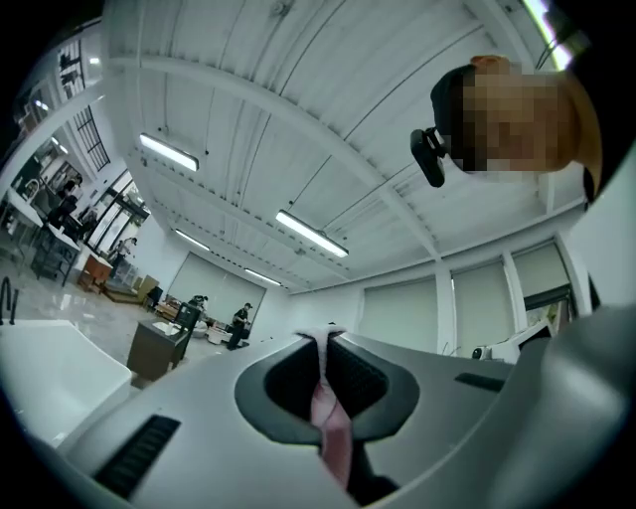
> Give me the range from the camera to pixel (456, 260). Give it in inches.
72.7 in
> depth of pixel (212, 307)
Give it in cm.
436.8 cm
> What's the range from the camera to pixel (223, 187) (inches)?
81.9 in
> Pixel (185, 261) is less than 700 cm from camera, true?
Yes
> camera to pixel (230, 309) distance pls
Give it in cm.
464.2 cm
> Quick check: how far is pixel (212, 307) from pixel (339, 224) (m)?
5.100 m
